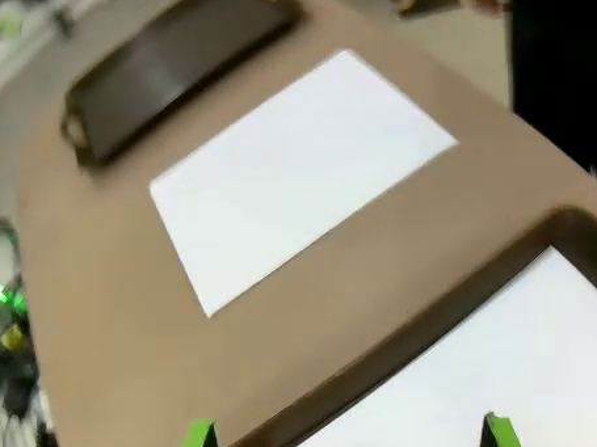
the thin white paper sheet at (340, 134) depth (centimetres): 48.9
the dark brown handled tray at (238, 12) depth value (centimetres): 65.8
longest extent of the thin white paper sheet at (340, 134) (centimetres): 29.8
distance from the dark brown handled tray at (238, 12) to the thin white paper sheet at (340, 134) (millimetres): 365
